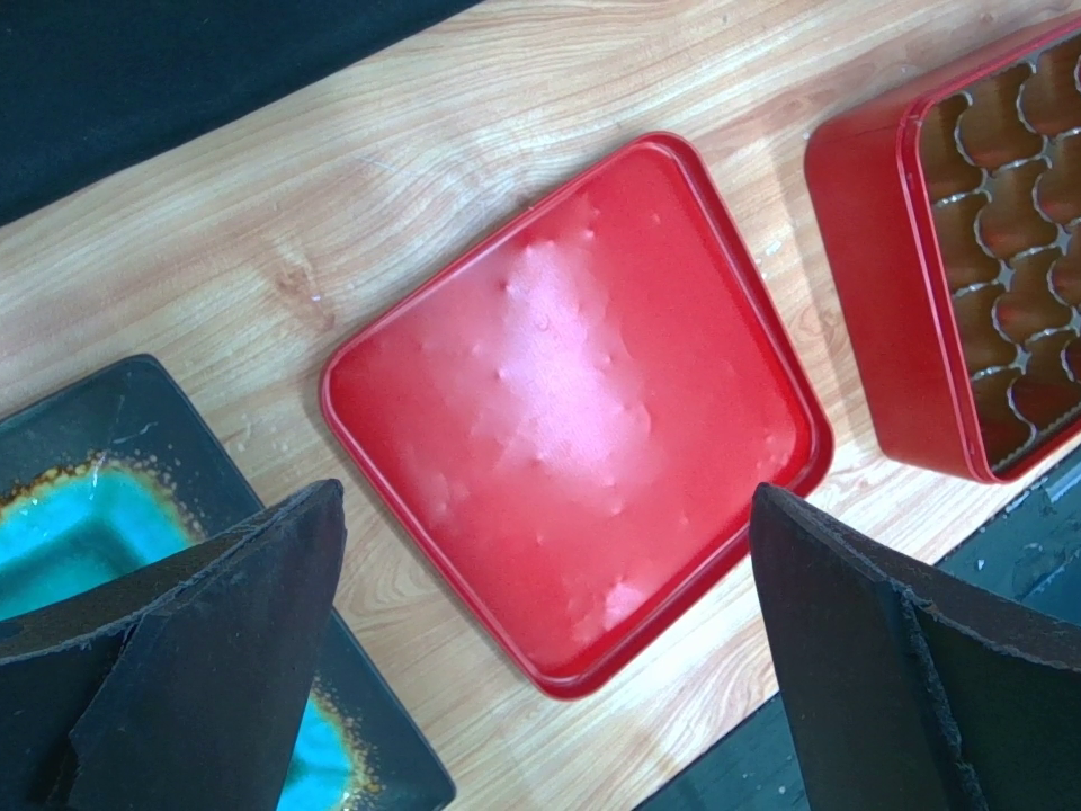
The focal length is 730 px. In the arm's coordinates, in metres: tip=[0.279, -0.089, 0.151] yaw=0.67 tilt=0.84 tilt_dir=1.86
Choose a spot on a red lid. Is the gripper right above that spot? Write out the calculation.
Red lid: pixel (572, 406)
Spot straight below the gripper: (404, 421)
Offset right in the picture ≈ 0.072 m
Offset up in the picture ≈ 0.004 m
Picture right, in the arm's axes = (cos(yaw), sin(yaw)) = (cos(0.67), sin(0.67)) = (0.784, 0.621)
Picture up, in the arm's axes = (-sin(yaw), cos(yaw)) = (-0.621, 0.784)
Move = offset right · picture right + offset up · picture up = 0.072 · (0.784, 0.621) + 0.004 · (-0.621, 0.784) = (0.054, 0.048) m
Goal = tip + move = (0.279, -0.089) + (0.054, 0.048) = (0.333, -0.041) m
Length of the move = √(0.054² + 0.048²) = 0.072 m
Lined up (within 0.02 m)? 0.072 ≥ 0.02, so no
